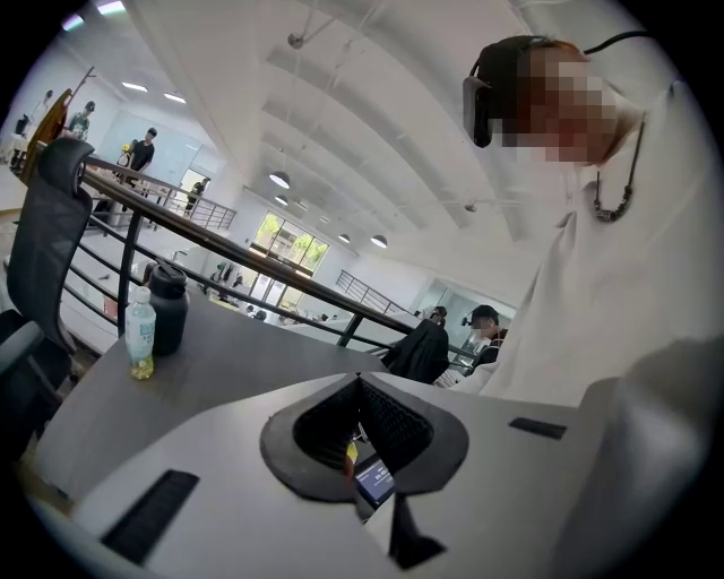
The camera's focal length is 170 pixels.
Give me the direct distance from the surface at (425, 219) to the surface at (421, 366). Answer in feet.
Answer:
12.3 feet.
What is the direct line distance between the surface at (449, 243) and the surface at (363, 130)? Answer in feet.
Answer:
9.9 feet.
If I drew a straight line from the surface at (294, 135) to the surface at (433, 140), how long would it be? Answer in feet.
Answer:
8.5 feet.
What's the depth of the surface at (425, 219) in this frame? Answer in feet.
Answer:
12.8 feet.
Let me know the depth of the surface at (294, 135). Answer in feet.
Answer:
8.4 feet.
